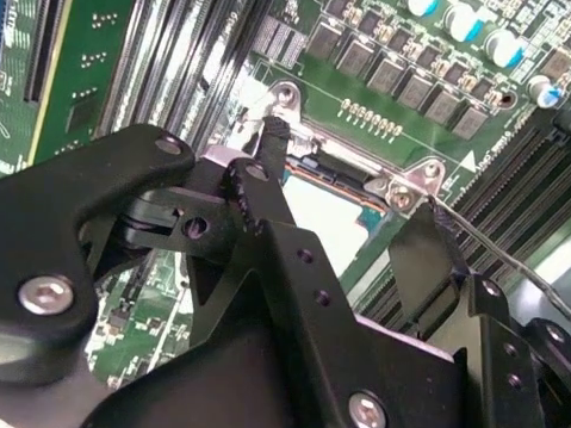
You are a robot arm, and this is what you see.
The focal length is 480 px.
Q: Give me the range from the camera to the point at (60, 98).
A: 13 cm
Q: Guess how far the point at (478, 187) is from the lens.
A: 16 cm
Q: Which is closer to the camera if you compare the point at (233, 174) and the point at (64, 327)?
A: the point at (64, 327)
Q: Camera-to-point at (51, 206) range?
A: 7 cm
